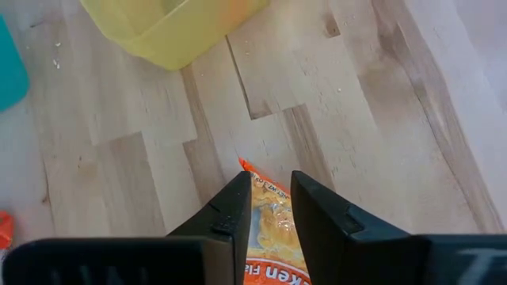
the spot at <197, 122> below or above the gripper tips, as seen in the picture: Above.
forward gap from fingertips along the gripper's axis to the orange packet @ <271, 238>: 2.7 centimeters.
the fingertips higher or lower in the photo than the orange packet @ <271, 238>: Higher.
